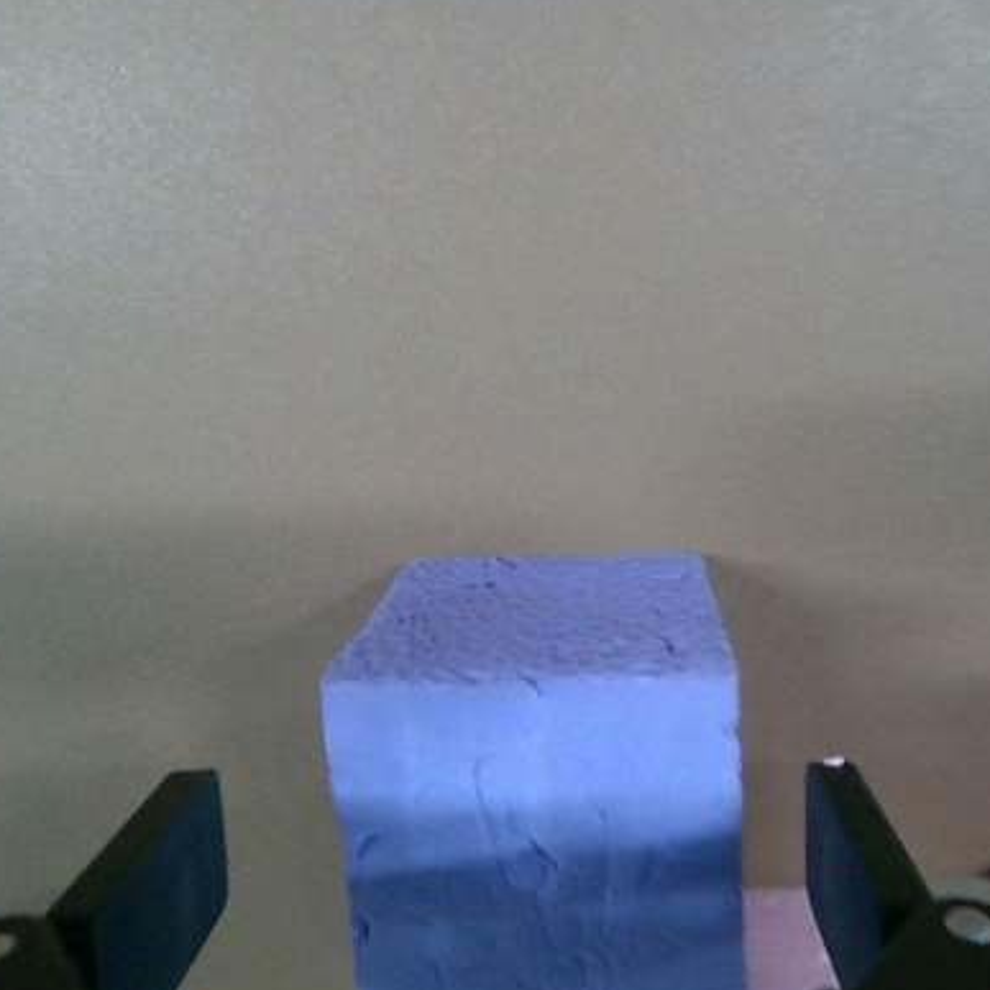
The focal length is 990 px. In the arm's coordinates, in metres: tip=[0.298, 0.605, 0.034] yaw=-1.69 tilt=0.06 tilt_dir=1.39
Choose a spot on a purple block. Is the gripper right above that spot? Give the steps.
Purple block: at (530, 715)
Where the gripper would land: (518, 778)
Offset right in the picture ≈ 0.005 m
Offset up in the picture ≈ 0.020 m
Picture right, in the arm's axes = (cos(yaw), sin(yaw)) = (cos(-1.69), sin(-1.69)) = (-0.119, -0.993)
Picture up, in the arm's axes = (-sin(yaw), cos(yaw)) = (0.993, -0.119)
Move = offset right × picture right + offset up × picture up = 0.005 × (-0.119, -0.993) + 0.020 × (0.993, -0.119) = (0.019, -0.007) m
New position = tip + move = (0.298, 0.605) + (0.019, -0.007) = (0.317, 0.598) m
Length of the move = √(0.019² + (-0.007)²) = 0.02025 m
Lined up (within 0.02 m)? 0.02025 ≥ 0.02, so no
